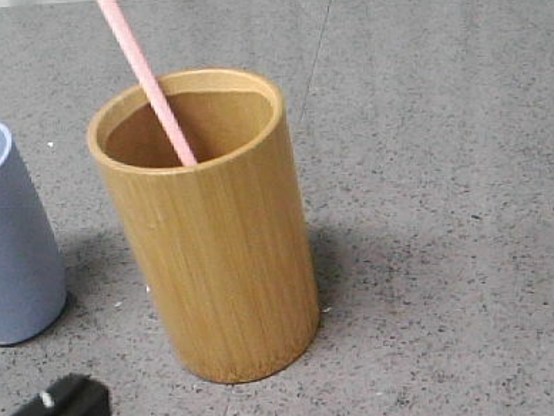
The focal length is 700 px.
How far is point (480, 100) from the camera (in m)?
0.509
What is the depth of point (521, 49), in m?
0.556
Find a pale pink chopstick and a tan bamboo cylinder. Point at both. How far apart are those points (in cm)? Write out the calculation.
Pale pink chopstick: at (111, 13), depth: about 30.0 cm
Tan bamboo cylinder: at (217, 230), depth: about 28.2 cm
Offset in the image plane: about 10.4 cm
Depth offset = 30.0 - 28.2 = 1.8 cm
Total distance = sqrt(offset in the image plane^2 + depth offset^2) = sqrt(10.4^2 + 1.8^2) = 10.6 cm
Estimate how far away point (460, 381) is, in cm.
33.2
